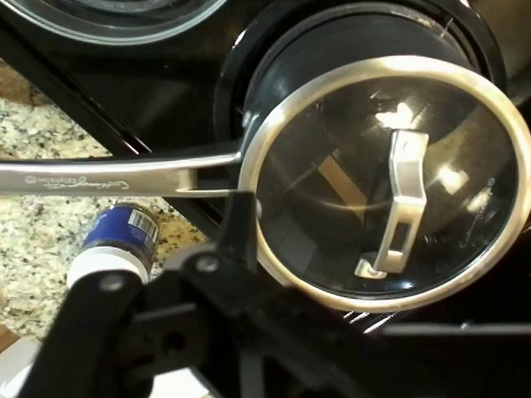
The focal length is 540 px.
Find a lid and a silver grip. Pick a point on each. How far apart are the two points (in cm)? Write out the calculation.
Lid: at (377, 182), depth ≈ 32.0 cm
Silver grip: at (409, 167), depth ≈ 29.8 cm
Difference across the image ≈ 1.7 cm
Depth difference = 32.0 - 29.8 = 2.2 cm
Straight-line distance = √(difference across the image² + depth difference²) = √(1.7² + 2.2²) = 2.8 cm
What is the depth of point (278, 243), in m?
0.350
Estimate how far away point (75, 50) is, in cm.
39.9
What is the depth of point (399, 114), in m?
0.315
